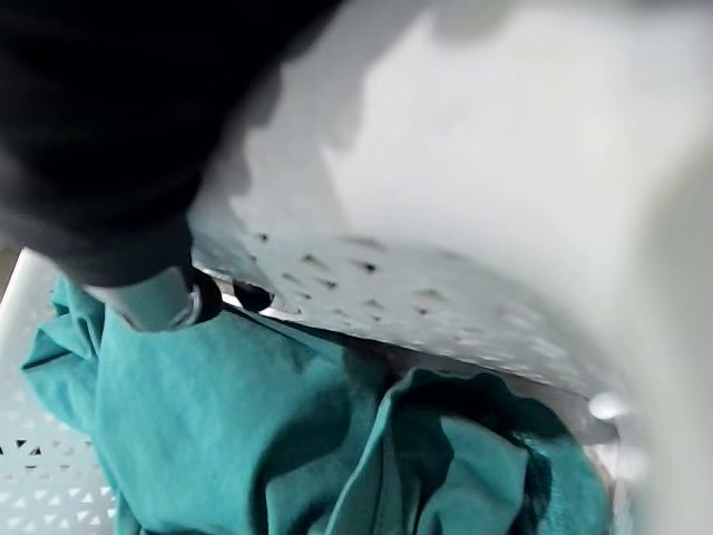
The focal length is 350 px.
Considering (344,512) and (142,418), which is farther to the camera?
(142,418)

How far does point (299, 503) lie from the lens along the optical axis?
0.412 feet

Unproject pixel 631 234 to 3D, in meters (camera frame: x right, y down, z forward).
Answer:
(0.033, -0.006, 0.040)

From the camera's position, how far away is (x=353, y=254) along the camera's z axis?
2.41 inches

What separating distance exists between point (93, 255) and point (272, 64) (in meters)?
0.045

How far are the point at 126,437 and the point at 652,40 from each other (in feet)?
0.647

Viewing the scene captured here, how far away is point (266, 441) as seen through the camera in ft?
0.415

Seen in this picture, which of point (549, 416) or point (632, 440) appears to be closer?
point (632, 440)

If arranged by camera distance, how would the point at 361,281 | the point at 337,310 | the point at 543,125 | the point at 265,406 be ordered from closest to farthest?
the point at 543,125, the point at 361,281, the point at 337,310, the point at 265,406

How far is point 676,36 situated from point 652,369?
0.039 metres

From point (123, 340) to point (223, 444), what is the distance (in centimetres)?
6.2

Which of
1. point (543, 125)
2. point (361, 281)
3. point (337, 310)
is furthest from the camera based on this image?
point (337, 310)

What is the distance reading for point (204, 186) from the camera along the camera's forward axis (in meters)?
0.064

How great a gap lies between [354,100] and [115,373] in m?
0.159

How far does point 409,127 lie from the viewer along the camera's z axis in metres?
0.045

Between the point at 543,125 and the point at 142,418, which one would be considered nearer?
the point at 543,125

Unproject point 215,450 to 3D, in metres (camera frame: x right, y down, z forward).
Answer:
(-0.051, 0.063, 0.134)

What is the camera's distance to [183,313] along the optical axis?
0.290 ft

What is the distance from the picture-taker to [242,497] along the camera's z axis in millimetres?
128

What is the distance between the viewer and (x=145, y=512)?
15.7 cm

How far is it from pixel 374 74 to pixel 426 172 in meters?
0.014

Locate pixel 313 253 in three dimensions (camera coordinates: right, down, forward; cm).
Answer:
(-0.7, -0.6, 6.6)

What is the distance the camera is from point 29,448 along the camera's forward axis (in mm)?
178
